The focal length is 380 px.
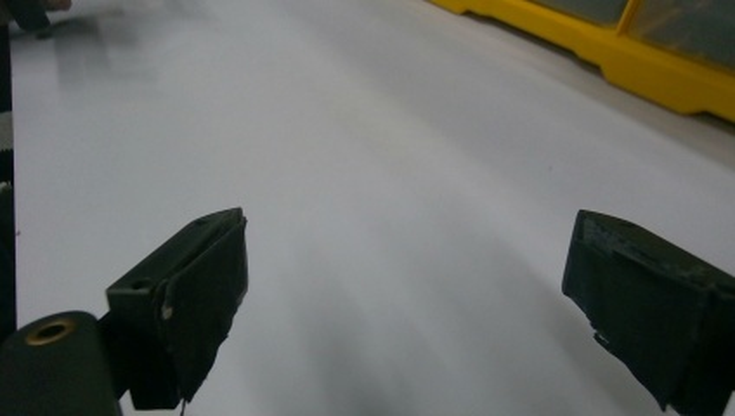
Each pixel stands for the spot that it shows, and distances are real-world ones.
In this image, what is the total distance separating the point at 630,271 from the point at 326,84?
23.6 centimetres

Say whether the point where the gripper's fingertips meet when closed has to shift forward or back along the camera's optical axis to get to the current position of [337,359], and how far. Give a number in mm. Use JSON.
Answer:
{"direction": "forward", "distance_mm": 31}

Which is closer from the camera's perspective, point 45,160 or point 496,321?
point 496,321

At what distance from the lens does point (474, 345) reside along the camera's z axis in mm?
143

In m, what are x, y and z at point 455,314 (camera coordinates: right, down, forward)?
(0.036, 0.043, 0.152)

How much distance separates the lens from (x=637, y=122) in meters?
0.223

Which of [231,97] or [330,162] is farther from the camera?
[231,97]

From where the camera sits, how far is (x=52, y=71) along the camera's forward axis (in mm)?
306

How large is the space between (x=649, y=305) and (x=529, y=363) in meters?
0.081

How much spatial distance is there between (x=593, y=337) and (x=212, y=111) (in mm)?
250

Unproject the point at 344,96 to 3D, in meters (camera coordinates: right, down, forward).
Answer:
(-0.016, -0.076, 0.259)

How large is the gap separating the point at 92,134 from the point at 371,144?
186 mm

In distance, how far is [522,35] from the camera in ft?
0.984

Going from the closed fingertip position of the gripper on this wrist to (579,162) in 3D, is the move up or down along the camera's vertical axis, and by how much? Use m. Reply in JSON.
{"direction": "up", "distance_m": 0.031}

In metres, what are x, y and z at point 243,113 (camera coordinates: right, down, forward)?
(-0.083, -0.063, 0.252)

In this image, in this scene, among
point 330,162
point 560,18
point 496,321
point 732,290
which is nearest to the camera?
point 732,290

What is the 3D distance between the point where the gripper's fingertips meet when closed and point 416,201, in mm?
82

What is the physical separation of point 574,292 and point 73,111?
0.327 metres

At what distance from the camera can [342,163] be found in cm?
21.4

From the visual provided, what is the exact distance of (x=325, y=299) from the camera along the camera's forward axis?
6.30 inches

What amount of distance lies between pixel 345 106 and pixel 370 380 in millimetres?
173

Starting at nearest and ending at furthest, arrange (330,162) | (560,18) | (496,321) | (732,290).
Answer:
(732,290), (496,321), (330,162), (560,18)

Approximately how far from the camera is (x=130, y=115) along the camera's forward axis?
26.0cm

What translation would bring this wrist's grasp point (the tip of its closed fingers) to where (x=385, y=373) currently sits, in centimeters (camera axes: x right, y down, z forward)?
(-0.2, 5.5, 2.6)

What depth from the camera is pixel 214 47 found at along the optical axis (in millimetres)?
317

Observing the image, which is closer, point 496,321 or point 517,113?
point 496,321

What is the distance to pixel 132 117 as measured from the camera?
25.8 cm
